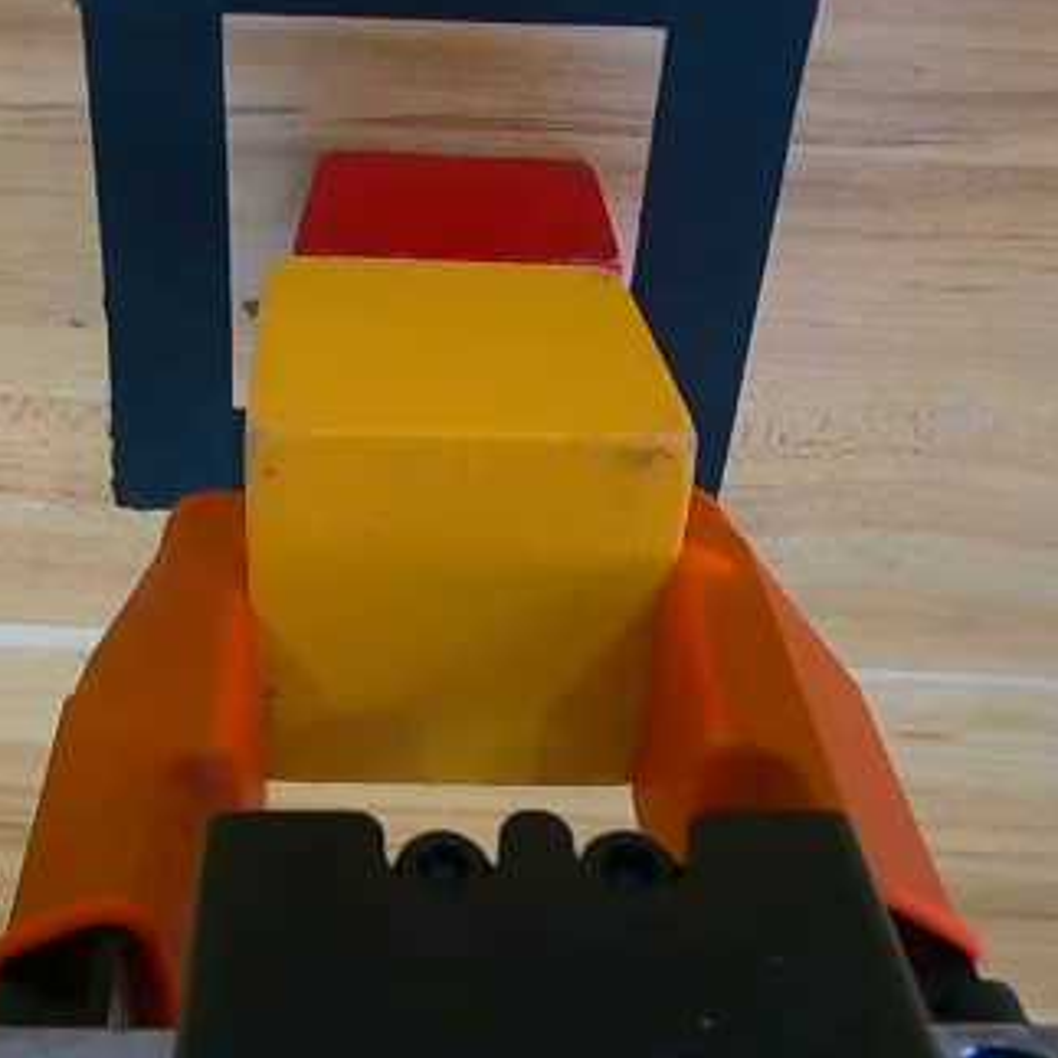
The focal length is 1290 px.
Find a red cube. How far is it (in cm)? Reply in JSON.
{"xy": [456, 214], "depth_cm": 17.1}
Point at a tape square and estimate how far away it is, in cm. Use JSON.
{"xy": [145, 175], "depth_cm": 19.2}
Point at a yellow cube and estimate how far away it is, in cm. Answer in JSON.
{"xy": [463, 499], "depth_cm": 11.7}
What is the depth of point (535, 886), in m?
0.077
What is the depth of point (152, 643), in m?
0.114
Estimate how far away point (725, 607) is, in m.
0.116
